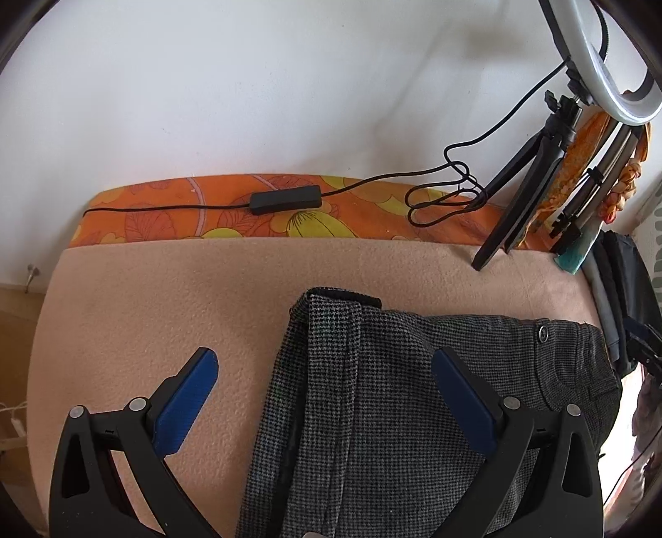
- Compute the depth of point (272, 360) in camera coordinates. Roughly is fine. Tell me briefly.
- Looks like 16cm.
- Could you estimate how far point (348, 373) is from the camera? Roughly is fine. Tell me briefly.
- About 14cm.
- Given point (417, 125) and point (119, 318), return the one farther from the camera. Answer in a sentence.
- Point (417, 125) is further.
- Determine whether point (392, 251) is positioned at a distance of less than 10cm from the camera. (yes/no)
- no
- If I'm looking through this camera, how far away is point (119, 281)? Roughly is fine. Answer in a sentence.
- Point (119, 281) sits about 17cm away.
- What's the camera's distance to point (256, 308)? Roughly is fine. Tell me briefly.
- 18cm, roughly.
